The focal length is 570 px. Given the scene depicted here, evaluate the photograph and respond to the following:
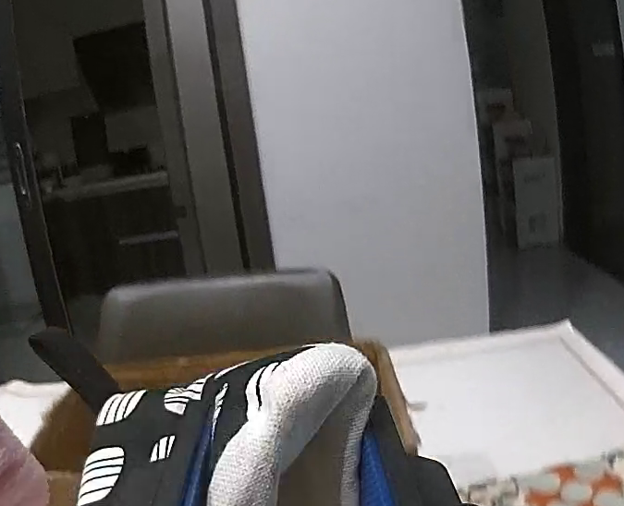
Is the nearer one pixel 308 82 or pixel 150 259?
pixel 308 82

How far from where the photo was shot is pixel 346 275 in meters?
1.544

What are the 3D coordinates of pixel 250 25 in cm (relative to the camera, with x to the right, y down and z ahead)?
(-15.5, -58.7, 138.2)

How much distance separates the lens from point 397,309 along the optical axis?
1.566 m

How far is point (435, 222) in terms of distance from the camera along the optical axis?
59.25 inches

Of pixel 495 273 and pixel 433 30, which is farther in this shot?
pixel 495 273

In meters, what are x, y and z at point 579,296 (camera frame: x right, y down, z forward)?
(1.351, 0.215, 2.655)

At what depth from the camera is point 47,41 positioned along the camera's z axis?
126.22 inches

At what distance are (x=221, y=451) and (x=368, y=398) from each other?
28 millimetres

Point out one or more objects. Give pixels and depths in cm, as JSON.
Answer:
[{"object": "oven mitt", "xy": [275, 478], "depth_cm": 8.8}]

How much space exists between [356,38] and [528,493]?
1.225 m

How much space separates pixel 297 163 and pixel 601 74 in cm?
208.7

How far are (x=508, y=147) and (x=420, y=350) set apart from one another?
3187 millimetres

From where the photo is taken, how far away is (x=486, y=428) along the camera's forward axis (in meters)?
0.520

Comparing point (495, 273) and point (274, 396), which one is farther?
point (495, 273)

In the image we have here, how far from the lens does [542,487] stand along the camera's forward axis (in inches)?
16.51

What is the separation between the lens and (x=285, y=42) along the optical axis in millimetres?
1393

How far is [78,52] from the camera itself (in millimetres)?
3358
